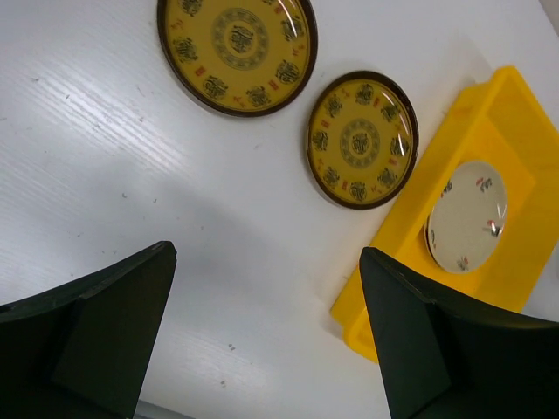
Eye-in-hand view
**Question:** Which direction and how far sideways to align the fingertips with the flowered plate located at (468, 216)?
**Answer:** 26.4 cm right, more or less.

**Question:** Which direction and how far sideways to align the fingertips with the patterned plate located at (243, 56)?
**Answer:** 3.0 cm left, more or less.

**Question:** The flowered plate located at (468, 216): how far in front of the fingers, along the direction the hand points?
**Answer:** That'd be 21.4 cm.

**Question:** How much distance separates the camera from the patterned plate located at (243, 56)?
**Answer:** Roughly 32.2 cm from the viewpoint.

